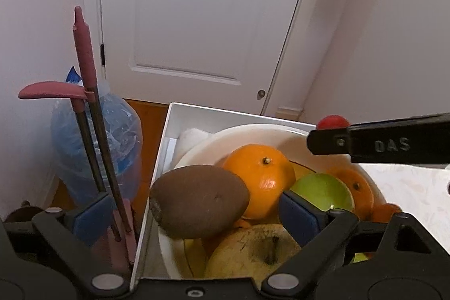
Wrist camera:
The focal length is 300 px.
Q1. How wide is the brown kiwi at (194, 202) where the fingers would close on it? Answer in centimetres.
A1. ~6.4 cm

